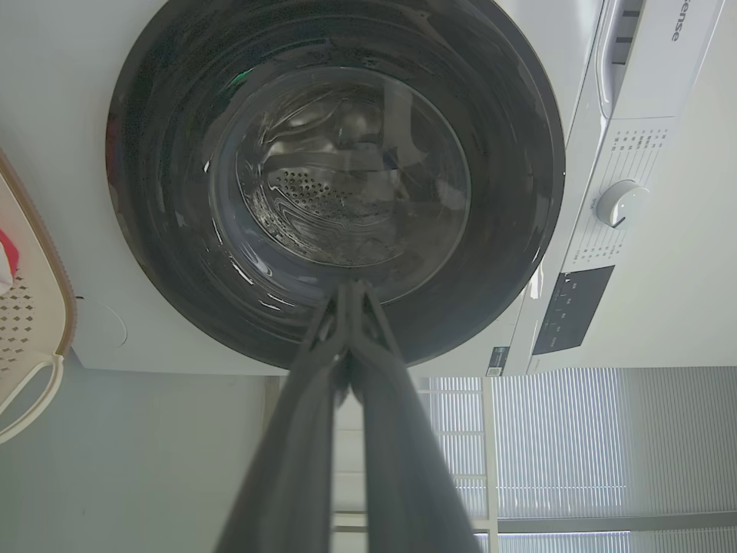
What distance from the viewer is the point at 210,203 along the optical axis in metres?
0.448

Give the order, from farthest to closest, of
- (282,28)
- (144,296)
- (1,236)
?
(144,296), (1,236), (282,28)

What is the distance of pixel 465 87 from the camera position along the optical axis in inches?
13.99

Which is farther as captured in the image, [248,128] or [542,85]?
[248,128]

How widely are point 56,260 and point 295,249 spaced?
28.3 cm

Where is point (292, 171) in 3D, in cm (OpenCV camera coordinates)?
(-9.6, -13.2, 46.9)

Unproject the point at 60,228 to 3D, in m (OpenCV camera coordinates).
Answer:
(-0.397, -0.062, 0.469)

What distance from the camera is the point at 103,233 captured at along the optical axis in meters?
0.472

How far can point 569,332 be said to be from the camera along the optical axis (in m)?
0.587

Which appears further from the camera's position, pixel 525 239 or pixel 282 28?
pixel 525 239

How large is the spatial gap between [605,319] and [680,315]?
5.21 inches

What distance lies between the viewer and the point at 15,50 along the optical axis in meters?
0.353

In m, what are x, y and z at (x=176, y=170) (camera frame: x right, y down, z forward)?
(-0.209, -0.115, 0.402)

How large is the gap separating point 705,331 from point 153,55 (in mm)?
877

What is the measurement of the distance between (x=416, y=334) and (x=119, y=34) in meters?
0.471

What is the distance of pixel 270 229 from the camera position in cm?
51.3

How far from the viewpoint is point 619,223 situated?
456mm

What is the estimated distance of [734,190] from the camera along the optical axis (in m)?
0.472

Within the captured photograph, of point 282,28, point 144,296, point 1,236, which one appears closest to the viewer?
point 282,28

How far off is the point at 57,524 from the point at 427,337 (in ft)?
2.205

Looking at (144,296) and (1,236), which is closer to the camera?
(1,236)

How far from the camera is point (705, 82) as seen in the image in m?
0.390

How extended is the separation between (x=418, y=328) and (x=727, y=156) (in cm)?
43.9
